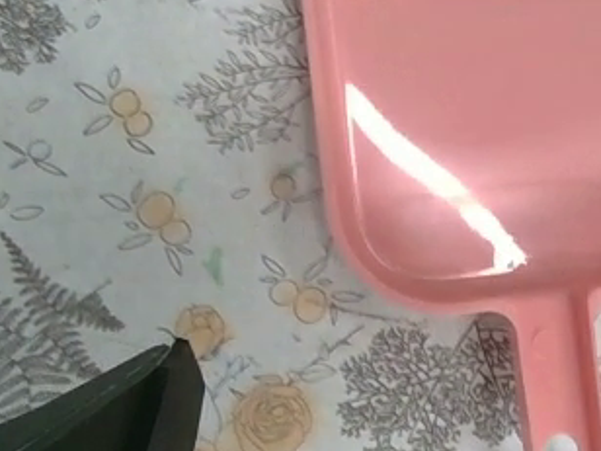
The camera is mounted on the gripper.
If I'm looking through this camera, how far away is point 473,73? In inches, please. -> 11.6 in
Depth of point 586,328 from the viewer? In inches, please. -> 10.4 in
Check whether the distance from the camera to point 235,211 exceeds 19 in. (Y/N) -> N
How much distance separates the camera from point 315,161? In inches, please. -> 11.7 in
How far is point 270,426 from me, looking through this camera? In inches, please. -> 11.8 in
